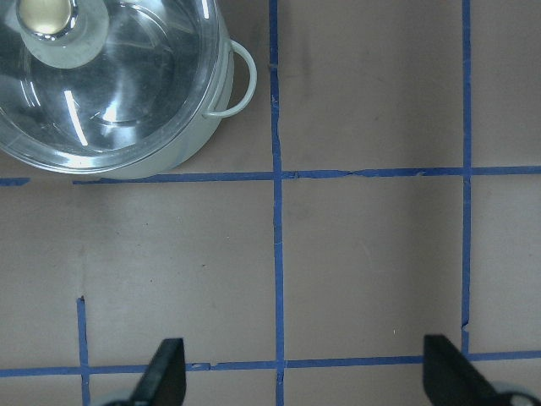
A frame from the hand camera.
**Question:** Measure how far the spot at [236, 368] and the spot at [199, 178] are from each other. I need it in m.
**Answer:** 0.244 m

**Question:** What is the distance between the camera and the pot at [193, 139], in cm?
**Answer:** I'd estimate 38.9 cm.

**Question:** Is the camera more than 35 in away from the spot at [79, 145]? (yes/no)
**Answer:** No

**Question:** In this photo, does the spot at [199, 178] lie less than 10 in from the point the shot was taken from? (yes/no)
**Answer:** No

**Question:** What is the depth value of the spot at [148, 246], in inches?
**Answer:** Looks like 19.0 in.

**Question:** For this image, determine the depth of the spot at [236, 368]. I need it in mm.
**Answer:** Around 496 mm.

